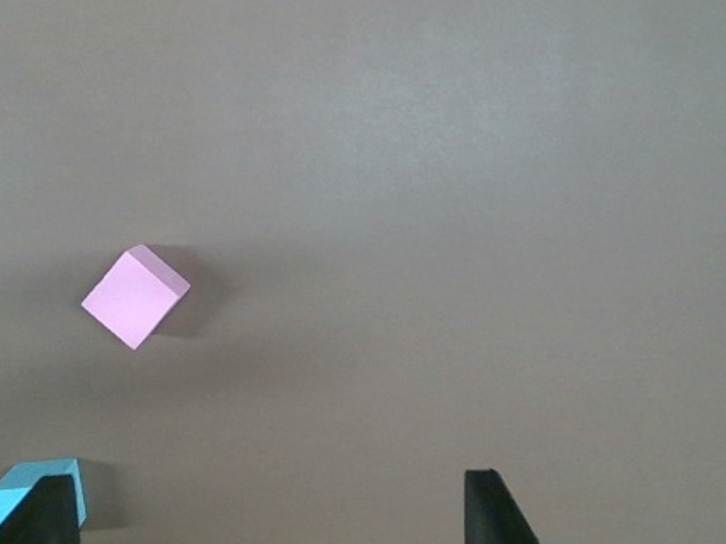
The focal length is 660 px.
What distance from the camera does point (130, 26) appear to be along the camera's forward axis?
1.844 feet

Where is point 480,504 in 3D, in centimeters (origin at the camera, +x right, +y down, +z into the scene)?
(2.4, 4.8, 13.9)

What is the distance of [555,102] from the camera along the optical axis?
59.8cm

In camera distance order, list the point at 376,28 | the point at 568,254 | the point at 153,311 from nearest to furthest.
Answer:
1. the point at 153,311
2. the point at 376,28
3. the point at 568,254

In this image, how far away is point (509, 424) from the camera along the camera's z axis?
2.103 ft

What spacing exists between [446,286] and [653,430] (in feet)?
0.804

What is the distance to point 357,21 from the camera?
22.63 inches

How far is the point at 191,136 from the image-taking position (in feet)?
1.904

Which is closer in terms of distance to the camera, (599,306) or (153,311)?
(153,311)

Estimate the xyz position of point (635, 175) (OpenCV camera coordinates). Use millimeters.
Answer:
(247, -88, 612)

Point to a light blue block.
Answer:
(21, 478)

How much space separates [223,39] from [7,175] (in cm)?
23.3

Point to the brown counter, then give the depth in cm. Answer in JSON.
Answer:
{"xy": [449, 87], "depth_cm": 58.9}

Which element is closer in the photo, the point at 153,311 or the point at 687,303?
the point at 153,311

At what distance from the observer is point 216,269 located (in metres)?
0.600

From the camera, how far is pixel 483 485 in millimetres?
145

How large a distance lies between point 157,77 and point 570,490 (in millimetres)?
548

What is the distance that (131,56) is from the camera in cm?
56.6

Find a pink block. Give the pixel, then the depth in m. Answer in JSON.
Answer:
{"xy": [136, 298], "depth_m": 0.538}

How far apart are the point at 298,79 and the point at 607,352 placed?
38.3 centimetres
